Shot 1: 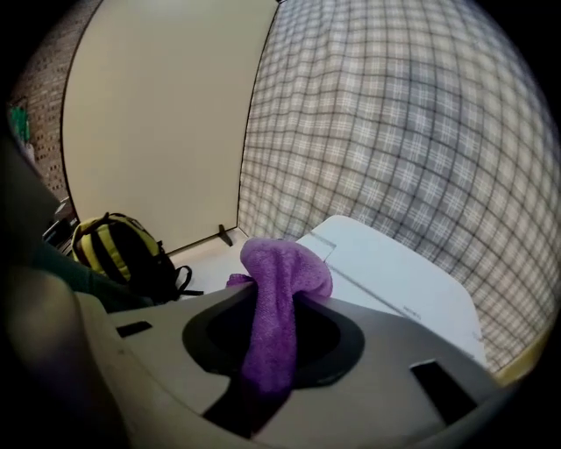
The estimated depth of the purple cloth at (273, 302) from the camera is four inches.
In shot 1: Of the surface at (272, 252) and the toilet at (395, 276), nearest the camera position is the surface at (272, 252).
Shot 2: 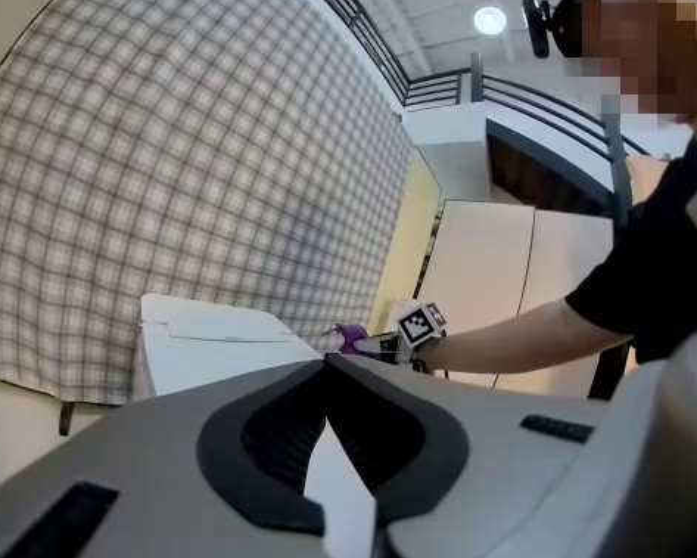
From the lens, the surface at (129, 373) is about nineteen inches away.
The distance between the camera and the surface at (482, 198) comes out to one hundred twenty inches.
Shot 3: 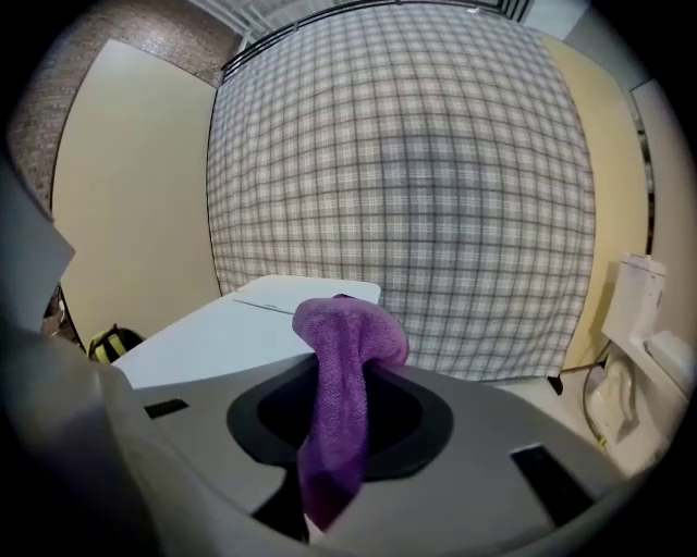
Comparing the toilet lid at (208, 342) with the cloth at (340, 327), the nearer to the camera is the cloth.
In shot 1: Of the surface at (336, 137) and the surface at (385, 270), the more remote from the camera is the surface at (336, 137).
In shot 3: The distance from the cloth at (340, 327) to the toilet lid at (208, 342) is eleven inches.
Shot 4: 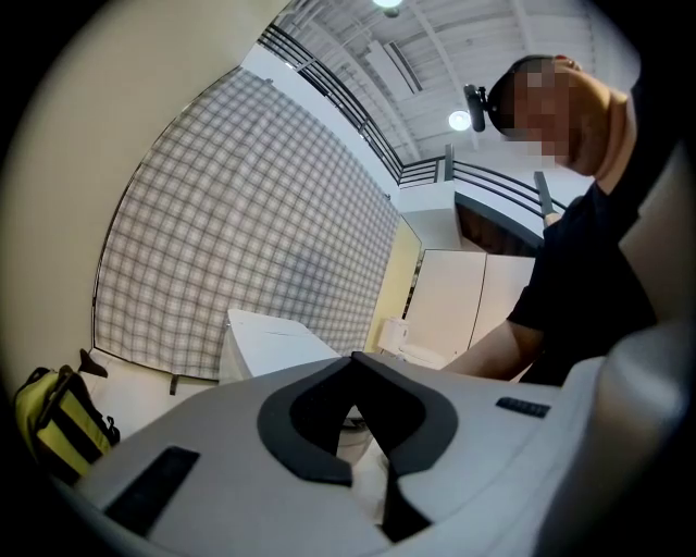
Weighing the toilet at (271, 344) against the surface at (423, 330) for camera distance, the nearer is the toilet at (271, 344).
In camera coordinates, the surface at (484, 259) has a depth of seventy-three inches.
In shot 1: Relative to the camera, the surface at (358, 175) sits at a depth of fourteen inches.
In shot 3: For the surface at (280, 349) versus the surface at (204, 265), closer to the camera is the surface at (280, 349).
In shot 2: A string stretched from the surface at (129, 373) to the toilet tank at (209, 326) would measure seventeen inches.
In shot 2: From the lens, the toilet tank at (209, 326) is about seventeen inches away.
